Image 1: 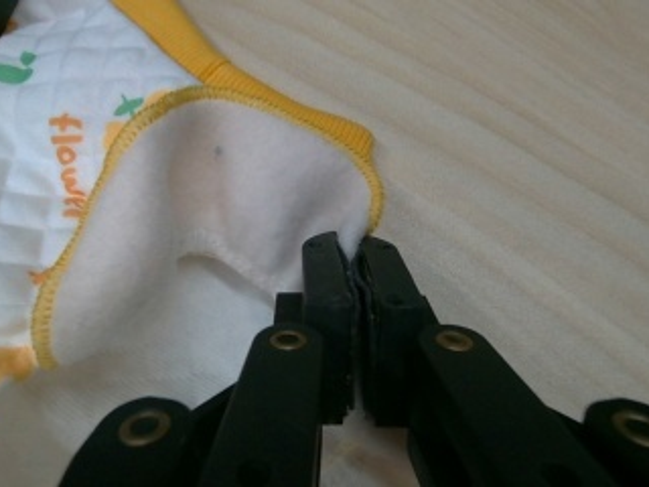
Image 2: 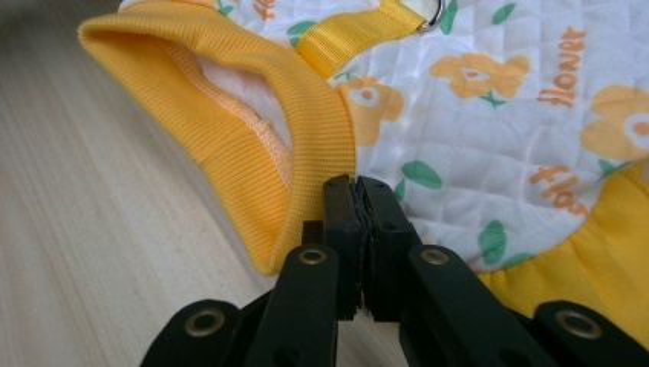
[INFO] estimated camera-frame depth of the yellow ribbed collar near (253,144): 10.0 centimetres
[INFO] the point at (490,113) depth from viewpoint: 9.6 centimetres
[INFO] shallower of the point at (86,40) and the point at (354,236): the point at (354,236)
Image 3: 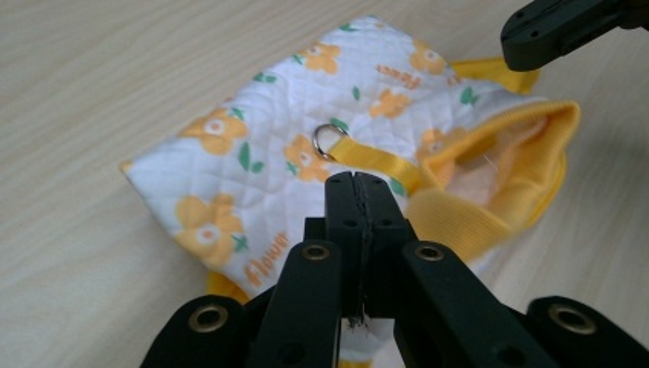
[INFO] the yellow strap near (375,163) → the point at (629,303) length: 18.1 centimetres
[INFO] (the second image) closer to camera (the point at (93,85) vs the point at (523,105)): the point at (523,105)
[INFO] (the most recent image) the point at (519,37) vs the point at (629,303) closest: the point at (519,37)
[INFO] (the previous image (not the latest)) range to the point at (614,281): 8.4 centimetres
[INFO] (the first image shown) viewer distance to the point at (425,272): 12.3 centimetres
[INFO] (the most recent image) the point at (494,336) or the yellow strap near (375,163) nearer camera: the point at (494,336)
